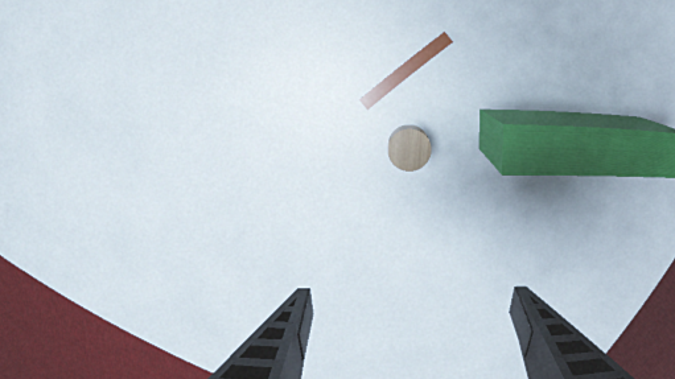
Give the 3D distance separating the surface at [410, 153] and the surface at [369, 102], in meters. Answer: 0.051
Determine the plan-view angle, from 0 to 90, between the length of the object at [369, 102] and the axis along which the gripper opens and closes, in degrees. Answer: 39
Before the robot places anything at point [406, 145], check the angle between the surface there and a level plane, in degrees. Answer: 0
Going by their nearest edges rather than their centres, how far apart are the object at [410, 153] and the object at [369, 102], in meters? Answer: 0.025
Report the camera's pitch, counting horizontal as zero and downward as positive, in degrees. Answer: 71
